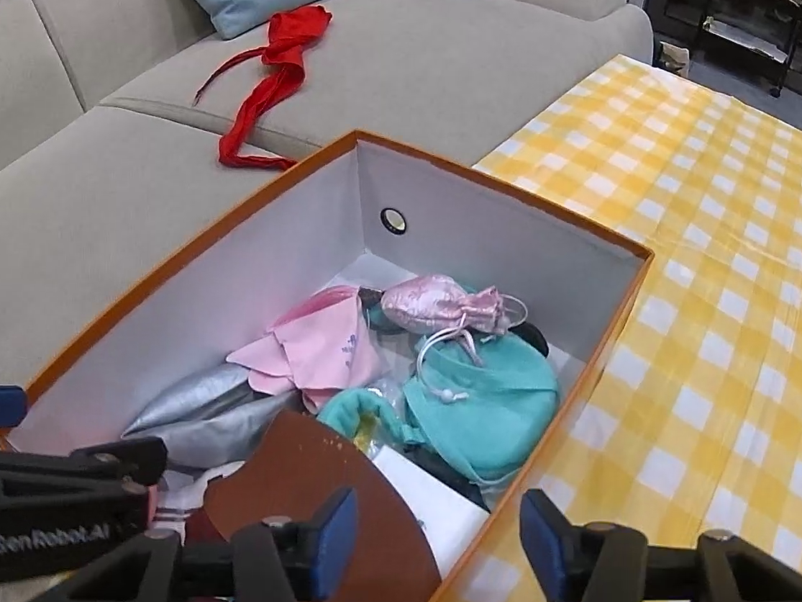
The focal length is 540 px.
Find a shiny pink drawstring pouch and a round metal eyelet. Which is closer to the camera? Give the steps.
Shiny pink drawstring pouch: pixel (435, 310), depth: about 31.7 cm
Round metal eyelet: pixel (392, 219), depth: about 38.2 cm
Comparison: 31.7 < 38.2
Answer: shiny pink drawstring pouch
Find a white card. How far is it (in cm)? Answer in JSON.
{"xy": [441, 522], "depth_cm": 26.4}
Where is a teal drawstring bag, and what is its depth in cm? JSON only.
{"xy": [485, 407], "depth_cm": 30.8}
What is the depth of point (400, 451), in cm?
30.4
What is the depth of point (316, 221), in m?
0.351
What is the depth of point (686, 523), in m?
0.302
